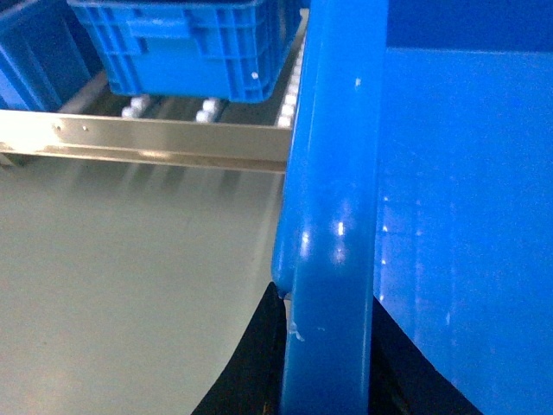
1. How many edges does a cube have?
A cube has twelve edges.
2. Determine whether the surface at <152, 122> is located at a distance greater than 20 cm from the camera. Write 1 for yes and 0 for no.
1
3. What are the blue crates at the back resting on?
They are resting on a roller conveyor.
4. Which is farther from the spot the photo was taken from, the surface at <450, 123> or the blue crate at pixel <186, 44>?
the blue crate at pixel <186, 44>
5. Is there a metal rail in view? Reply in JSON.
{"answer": "yes"}
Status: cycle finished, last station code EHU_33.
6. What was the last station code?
EHU_33
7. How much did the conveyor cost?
Can't tell from the photo.
